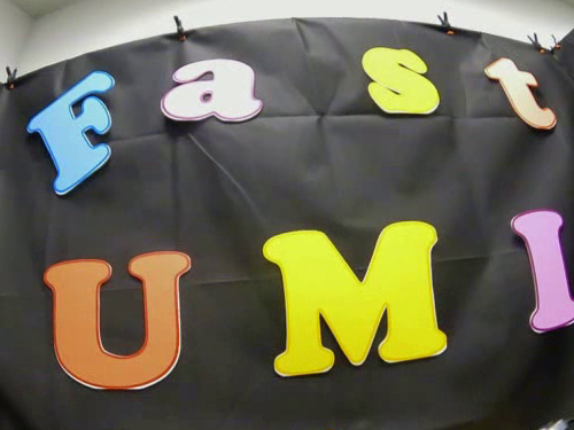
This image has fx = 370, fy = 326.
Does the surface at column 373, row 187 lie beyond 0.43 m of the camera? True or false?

true

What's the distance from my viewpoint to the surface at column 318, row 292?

58 cm

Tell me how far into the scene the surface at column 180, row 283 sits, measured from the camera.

58 cm

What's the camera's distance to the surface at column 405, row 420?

52 cm

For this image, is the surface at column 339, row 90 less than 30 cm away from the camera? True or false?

false

